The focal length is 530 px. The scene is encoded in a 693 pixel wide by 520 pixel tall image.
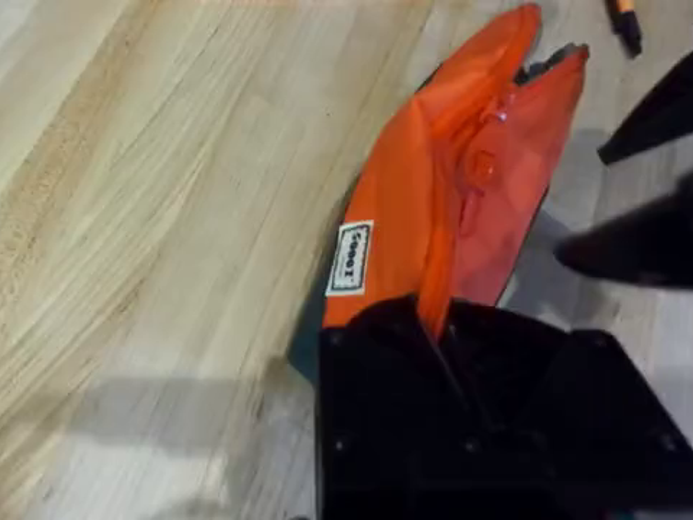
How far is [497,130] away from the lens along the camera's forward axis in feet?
0.762

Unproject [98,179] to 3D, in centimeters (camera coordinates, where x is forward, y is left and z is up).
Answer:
(28.5, 13.8, 4.5)

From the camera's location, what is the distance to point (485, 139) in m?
0.230

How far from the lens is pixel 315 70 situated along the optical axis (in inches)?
13.20

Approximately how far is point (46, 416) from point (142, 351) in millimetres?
52

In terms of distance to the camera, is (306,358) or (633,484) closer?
(633,484)

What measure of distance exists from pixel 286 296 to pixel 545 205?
6.61 inches

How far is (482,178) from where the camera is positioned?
0.228m

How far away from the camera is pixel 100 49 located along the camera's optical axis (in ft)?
1.027

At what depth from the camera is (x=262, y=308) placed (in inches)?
10.90

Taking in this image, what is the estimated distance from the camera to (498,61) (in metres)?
0.236

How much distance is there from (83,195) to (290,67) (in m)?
0.149

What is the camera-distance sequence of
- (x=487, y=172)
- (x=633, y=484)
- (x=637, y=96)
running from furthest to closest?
(x=637, y=96) → (x=487, y=172) → (x=633, y=484)

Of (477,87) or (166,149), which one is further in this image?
(166,149)

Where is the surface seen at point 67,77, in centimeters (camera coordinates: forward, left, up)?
(30.3, 16.6, 10.9)

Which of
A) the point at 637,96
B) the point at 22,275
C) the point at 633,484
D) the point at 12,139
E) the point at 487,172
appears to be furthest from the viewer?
the point at 637,96

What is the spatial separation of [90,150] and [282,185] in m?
0.111

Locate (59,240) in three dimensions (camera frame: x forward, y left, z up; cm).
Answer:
(26.9, 15.2, 1.0)

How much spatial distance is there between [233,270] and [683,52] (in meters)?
0.355

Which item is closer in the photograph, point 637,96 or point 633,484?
point 633,484

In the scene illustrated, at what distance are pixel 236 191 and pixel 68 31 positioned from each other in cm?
14.9

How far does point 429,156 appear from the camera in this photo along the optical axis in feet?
0.720

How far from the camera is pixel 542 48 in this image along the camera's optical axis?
374 mm
